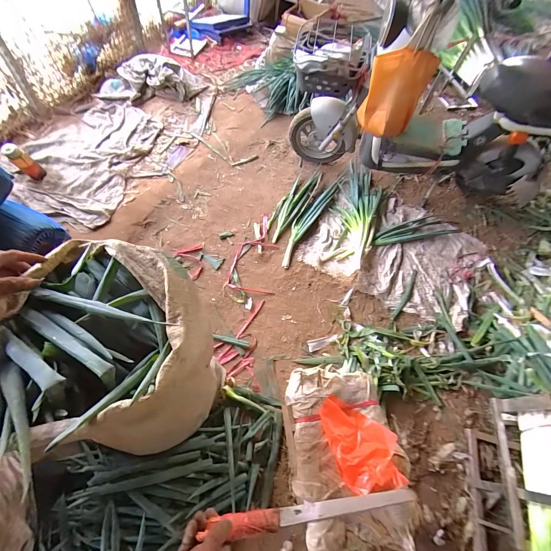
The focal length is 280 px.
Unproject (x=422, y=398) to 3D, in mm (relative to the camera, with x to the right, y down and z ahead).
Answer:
(561, 471, 1073)

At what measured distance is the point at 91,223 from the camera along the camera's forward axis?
51.11 inches

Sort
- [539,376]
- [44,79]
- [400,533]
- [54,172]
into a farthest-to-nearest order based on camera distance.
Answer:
[44,79] > [54,172] > [539,376] > [400,533]

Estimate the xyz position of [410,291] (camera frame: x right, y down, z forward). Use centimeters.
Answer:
(61.8, 7.1, 128.0)

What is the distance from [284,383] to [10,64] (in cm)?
210.8

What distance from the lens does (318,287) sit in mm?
1263

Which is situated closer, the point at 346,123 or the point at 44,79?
the point at 346,123

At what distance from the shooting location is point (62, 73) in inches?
65.44

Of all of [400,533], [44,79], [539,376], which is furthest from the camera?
[44,79]

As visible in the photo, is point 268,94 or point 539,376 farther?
point 268,94

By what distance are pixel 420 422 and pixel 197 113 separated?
6.895ft

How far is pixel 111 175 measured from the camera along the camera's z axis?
1463mm

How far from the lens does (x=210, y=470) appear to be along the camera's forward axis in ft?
2.731

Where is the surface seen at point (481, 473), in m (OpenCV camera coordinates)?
(0.710, 0.681, 0.965)

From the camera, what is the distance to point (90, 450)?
33.25 inches

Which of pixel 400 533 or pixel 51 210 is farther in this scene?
pixel 51 210

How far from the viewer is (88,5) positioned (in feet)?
6.060

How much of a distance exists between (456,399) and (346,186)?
1.116 m

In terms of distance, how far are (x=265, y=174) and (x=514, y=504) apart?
5.364 ft

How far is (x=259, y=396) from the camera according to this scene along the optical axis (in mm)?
1031

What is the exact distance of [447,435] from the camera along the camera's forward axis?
1.017m

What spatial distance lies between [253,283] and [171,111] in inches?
54.09

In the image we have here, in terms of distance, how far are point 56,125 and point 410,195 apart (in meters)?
2.093
